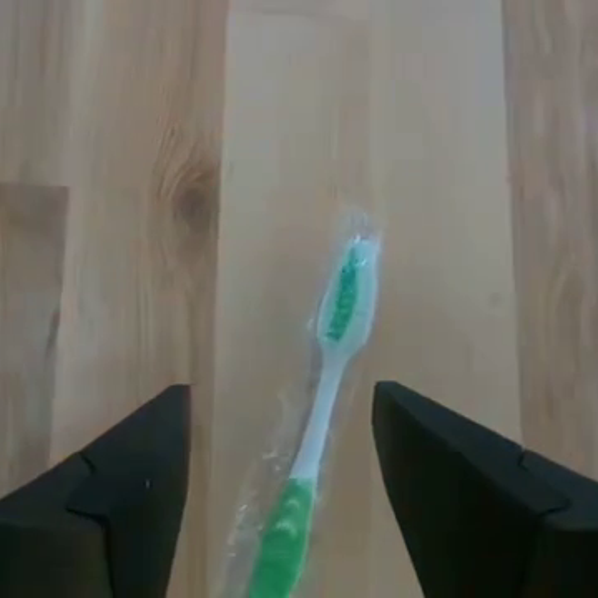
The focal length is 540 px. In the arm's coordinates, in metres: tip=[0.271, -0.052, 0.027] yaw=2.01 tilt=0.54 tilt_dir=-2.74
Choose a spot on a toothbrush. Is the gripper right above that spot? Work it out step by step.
Toothbrush: pixel (348, 304)
Going straight down, the gripper lands at: (273, 400)
Error right in the image ≈ 0.023 m
Error up in the image ≈ 0.027 m
Image right, in the arm's axes = (cos(yaw), sin(yaw)) = (cos(2.01), sin(2.01)) = (-0.425, 0.905)
Image up, in the arm's axes = (-sin(yaw), cos(yaw)) = (-0.905, -0.425)
Move = error right × image right + error up × image up = 0.023 × (-0.425, 0.905) + 0.027 × (-0.905, -0.425) = (-0.034, 0.009) m
Goal = tip + move = (0.271, -0.052) + (-0.034, 0.009) = (0.237, -0.043) m
Length of the move = √((-0.034)² + 0.009²) = 0.035 m
Lined up (within 0.02 m)? 0.035 ≥ 0.02, so no
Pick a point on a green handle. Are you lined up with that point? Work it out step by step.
Green handle: pixel (286, 537)
Going straight down, the gripper lands at: (273, 400)
Error right in the image ≈ 0.003 m
Error up in the image ≈ -0.036 m
Image right, in the arm's axes = (cos(yaw), sin(yaw)) = (cos(2.01), sin(2.01)) = (-0.425, 0.905)
Image up, in the arm's axes = (-sin(yaw), cos(yaw)) = (-0.905, -0.425)
Move = error right × image right + error up × image up = 0.003 × (-0.425, 0.905) + (-0.036) × (-0.905, -0.425) = (0.031, 0.018) m
Goal = tip + move = (0.271, -0.052) + (0.031, 0.018) = (0.302, -0.034) m
Length of the move = √(0.031² + 0.018²) = 0.036 m
Lined up (within 0.02 m)? 0.036 ≥ 0.02, so no
